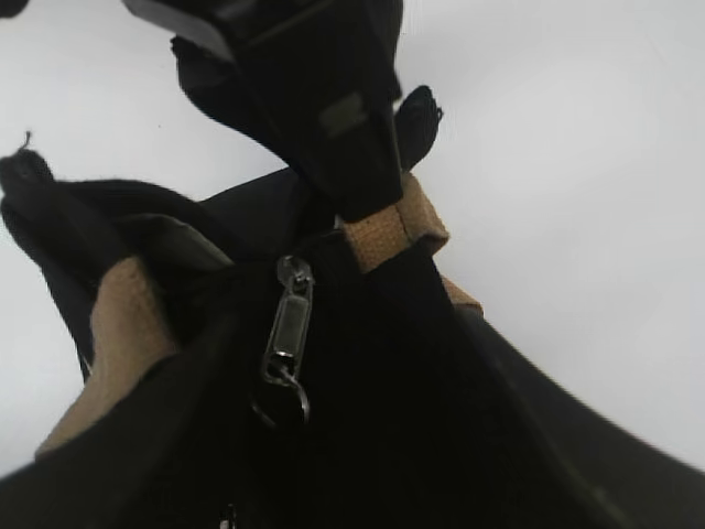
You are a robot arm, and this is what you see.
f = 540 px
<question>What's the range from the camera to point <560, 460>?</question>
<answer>The depth is 6.8 centimetres.</answer>
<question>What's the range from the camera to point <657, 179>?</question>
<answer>The depth is 37.3 centimetres.</answer>
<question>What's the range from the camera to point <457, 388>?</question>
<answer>The depth is 11.1 centimetres.</answer>
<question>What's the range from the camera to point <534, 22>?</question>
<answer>The depth is 38.0 centimetres.</answer>
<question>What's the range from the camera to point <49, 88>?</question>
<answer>The depth is 31.0 centimetres.</answer>
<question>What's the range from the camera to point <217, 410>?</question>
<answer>The depth is 9.5 centimetres.</answer>
